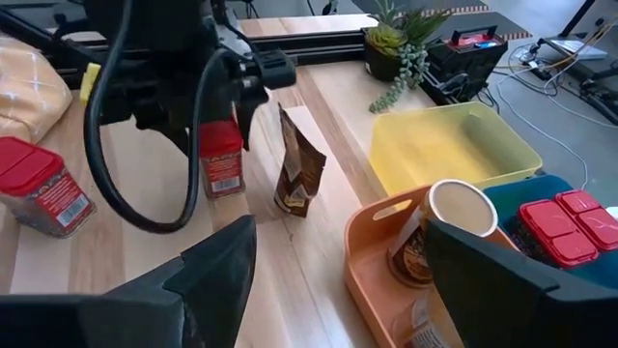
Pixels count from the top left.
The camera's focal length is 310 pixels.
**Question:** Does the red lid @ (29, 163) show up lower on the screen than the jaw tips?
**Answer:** No.

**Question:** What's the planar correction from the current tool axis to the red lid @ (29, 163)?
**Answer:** 25.5 centimeters left / 2.9 centimeters down.

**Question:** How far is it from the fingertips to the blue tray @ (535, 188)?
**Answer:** Approximately 35.8 centimeters.

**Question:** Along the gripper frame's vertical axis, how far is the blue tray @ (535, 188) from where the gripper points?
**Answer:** 8.7 centimeters down.

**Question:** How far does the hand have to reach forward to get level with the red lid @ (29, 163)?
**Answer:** Approximately 15.7 centimeters.

